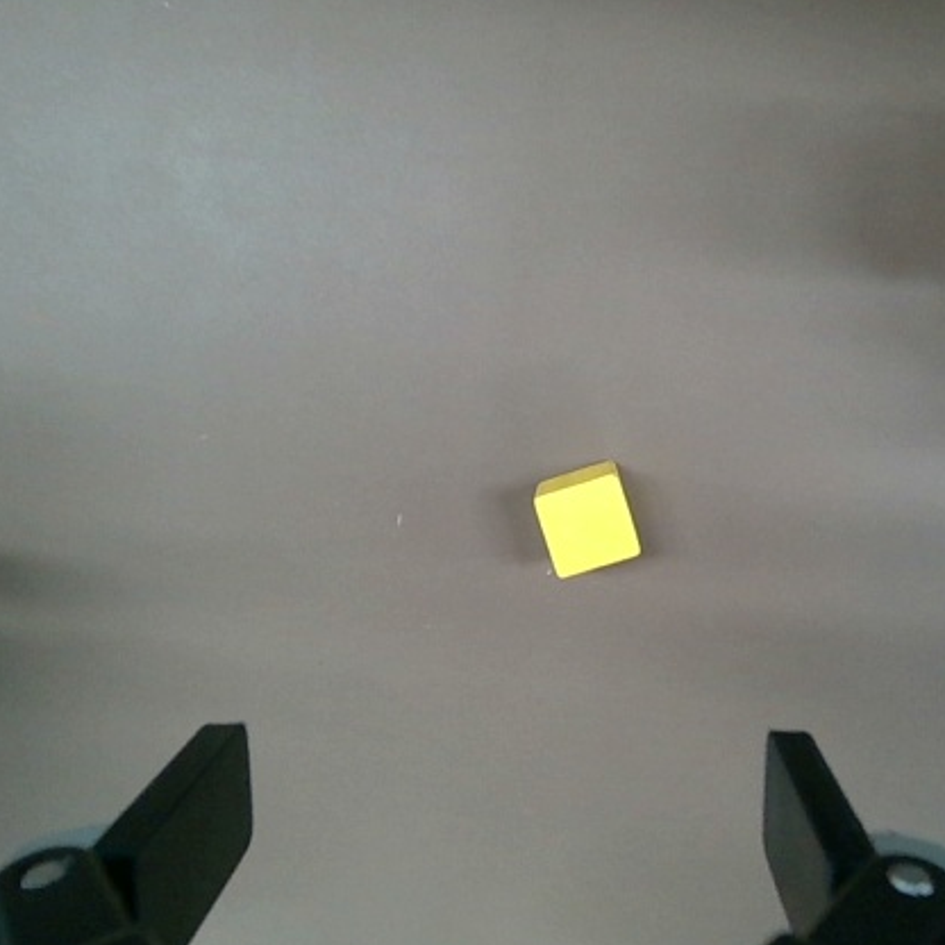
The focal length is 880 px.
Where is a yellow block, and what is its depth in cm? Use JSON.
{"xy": [584, 519], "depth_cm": 49.2}
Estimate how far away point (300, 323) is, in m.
0.531
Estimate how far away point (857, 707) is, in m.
0.556
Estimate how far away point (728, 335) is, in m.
0.527
